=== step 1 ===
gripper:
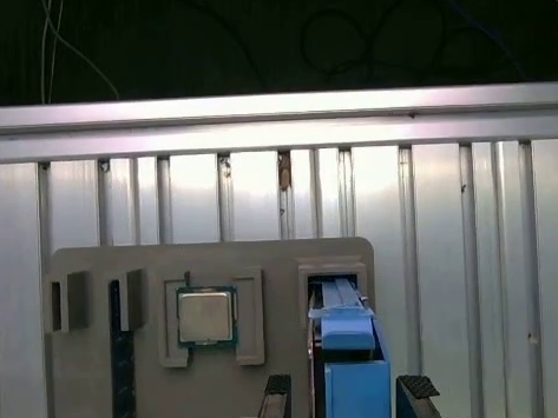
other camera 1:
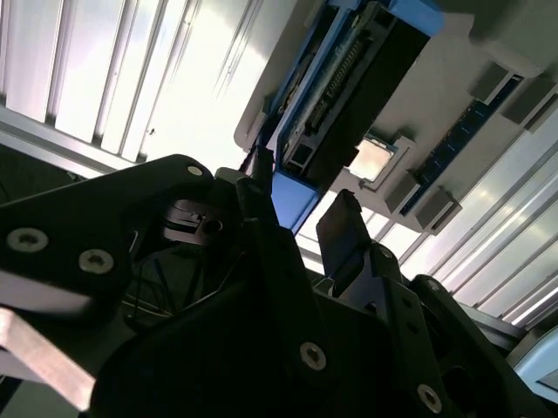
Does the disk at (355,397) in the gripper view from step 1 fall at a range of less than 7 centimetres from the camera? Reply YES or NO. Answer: NO
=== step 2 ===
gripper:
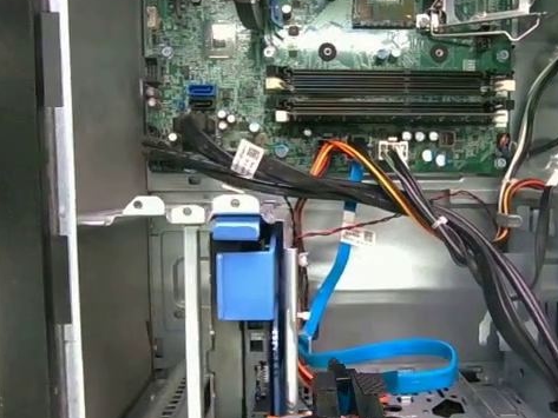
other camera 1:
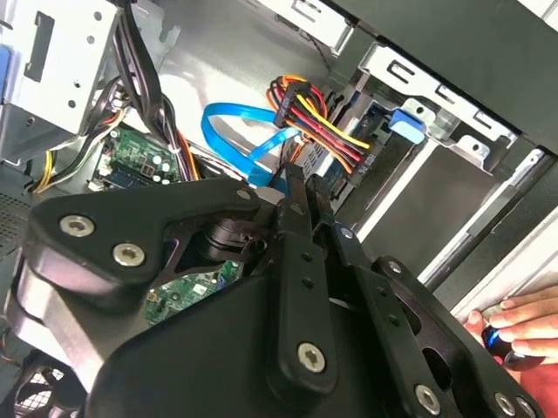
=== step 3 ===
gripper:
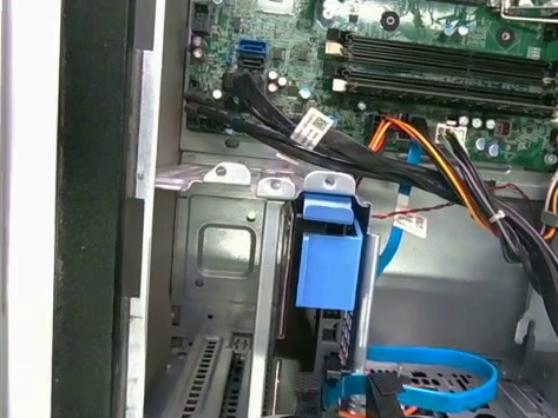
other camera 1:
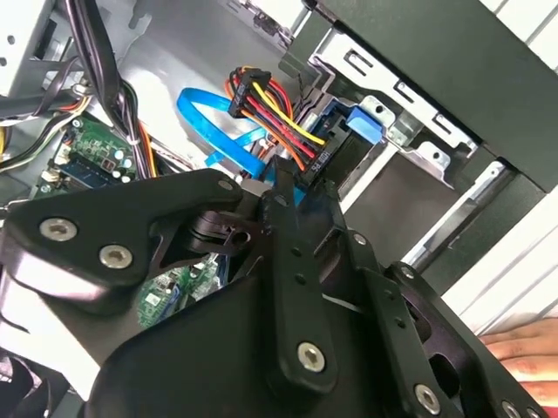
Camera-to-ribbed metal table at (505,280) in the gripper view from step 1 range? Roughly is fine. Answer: 30 centimetres
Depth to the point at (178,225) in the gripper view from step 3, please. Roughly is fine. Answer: 31 centimetres
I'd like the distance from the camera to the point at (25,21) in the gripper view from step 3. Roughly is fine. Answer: 14 centimetres
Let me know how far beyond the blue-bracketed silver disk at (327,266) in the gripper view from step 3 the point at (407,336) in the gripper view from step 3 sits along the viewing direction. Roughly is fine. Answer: 17 centimetres
